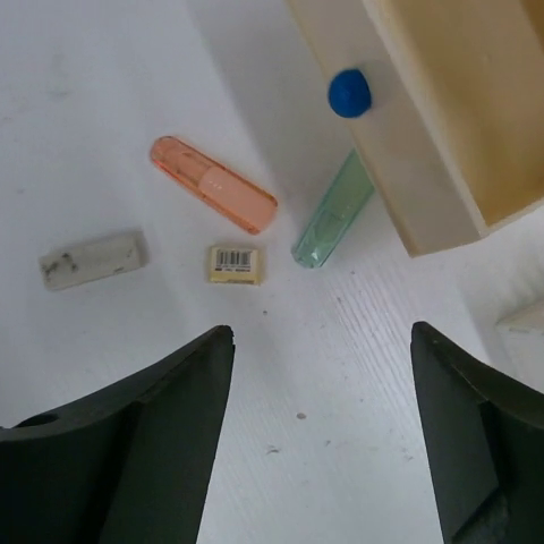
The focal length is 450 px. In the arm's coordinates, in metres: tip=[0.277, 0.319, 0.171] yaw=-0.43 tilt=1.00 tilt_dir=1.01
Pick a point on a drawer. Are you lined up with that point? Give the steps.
Drawer: pixel (502, 99)
Spot straight below the gripper: (289, 330)
Error right in the picture: about 0.100 m
Error up in the picture: about 0.114 m
Picture right, in the arm's axes = (cos(yaw), sin(yaw)) = (cos(-0.43), sin(-0.43)) = (0.909, -0.417)
Picture up, in the arm's axes = (-sin(yaw), cos(yaw)) = (0.417, 0.909)
Move = error right * picture right + error up * picture up = 0.100 * (0.909, -0.417) + 0.114 * (0.417, 0.909) = (0.138, 0.062) m
Goal = tip + move = (0.277, 0.319) + (0.138, 0.062) = (0.415, 0.381) m
Length of the move = sqrt(0.138^2 + 0.062^2) = 0.151 m
Lined up (within 0.02 m)? 0.151 >= 0.02, so no
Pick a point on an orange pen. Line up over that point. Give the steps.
Orange pen: pixel (223, 189)
Spot straight below the gripper: (289, 330)
Error right in the picture: about -0.042 m
Error up in the picture: about 0.086 m
Picture right, in the arm's axes = (cos(yaw), sin(yaw)) = (cos(-0.43), sin(-0.43)) = (0.909, -0.417)
Picture up, in the arm's axes = (-sin(yaw), cos(yaw)) = (0.417, 0.909)
Move = error right * picture right + error up * picture up = -0.042 * (0.909, -0.417) + 0.086 * (0.417, 0.909) = (-0.002, 0.096) m
Goal = tip + move = (0.277, 0.319) + (-0.002, 0.096) = (0.275, 0.415) m
Length of the move = sqrt((-0.002)^2 + 0.096^2) = 0.096 m
Lined up before the move (within 0.02 m)? 0.096 >= 0.02, so no
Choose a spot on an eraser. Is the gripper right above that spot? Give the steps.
Eraser: pixel (90, 261)
Spot straight below the gripper: (289, 330)
Error right in the picture: about -0.117 m
Error up in the picture: about 0.042 m
Picture right, in the arm's axes = (cos(yaw), sin(yaw)) = (cos(-0.43), sin(-0.43)) = (0.909, -0.417)
Picture up, in the arm's axes = (-sin(yaw), cos(yaw)) = (0.417, 0.909)
Move = error right * picture right + error up * picture up = -0.117 * (0.909, -0.417) + 0.042 * (0.417, 0.909) = (-0.089, 0.087) m
Goal = tip + move = (0.277, 0.319) + (-0.089, 0.087) = (0.188, 0.406) m
Length of the move = sqrt((-0.089)^2 + 0.087^2) = 0.124 m
Lined up (within 0.02 m)? 0.124 >= 0.02, so no
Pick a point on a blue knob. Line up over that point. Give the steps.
Blue knob: pixel (349, 93)
Spot straight below the gripper: (289, 330)
Error right in the picture: about 0.013 m
Error up in the picture: about 0.092 m
Picture right, in the arm's axes = (cos(yaw), sin(yaw)) = (cos(-0.43), sin(-0.43)) = (0.909, -0.417)
Picture up, in the arm's axes = (-sin(yaw), cos(yaw)) = (0.417, 0.909)
Move = error right * picture right + error up * picture up = 0.013 * (0.909, -0.417) + 0.092 * (0.417, 0.909) = (0.050, 0.078) m
Goal = tip + move = (0.277, 0.319) + (0.050, 0.078) = (0.327, 0.397) m
Length of the move = sqrt(0.050^2 + 0.078^2) = 0.093 m
Lined up before the move (within 0.02 m)? 0.093 >= 0.02, so no
